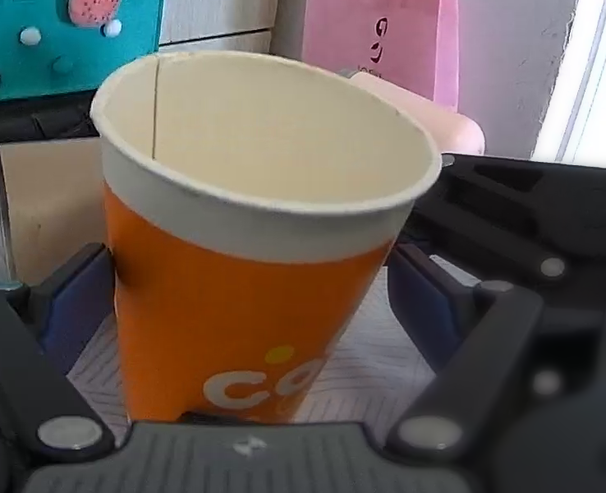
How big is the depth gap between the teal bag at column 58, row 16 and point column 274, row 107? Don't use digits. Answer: Fifty-two centimetres.
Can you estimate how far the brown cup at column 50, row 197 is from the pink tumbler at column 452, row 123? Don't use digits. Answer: Twenty-seven centimetres.
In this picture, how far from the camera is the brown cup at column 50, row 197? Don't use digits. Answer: Twenty-two centimetres.
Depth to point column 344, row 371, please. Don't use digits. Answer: Twenty-seven centimetres.
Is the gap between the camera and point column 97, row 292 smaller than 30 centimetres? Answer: Yes.
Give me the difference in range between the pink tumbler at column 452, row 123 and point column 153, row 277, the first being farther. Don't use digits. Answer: Twenty-six centimetres.
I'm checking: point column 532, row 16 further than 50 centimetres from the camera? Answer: Yes.
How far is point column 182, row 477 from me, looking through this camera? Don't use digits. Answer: Six centimetres.
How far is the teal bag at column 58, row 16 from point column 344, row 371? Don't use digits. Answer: Sixty-four centimetres.
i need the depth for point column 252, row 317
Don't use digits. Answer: Thirteen centimetres.
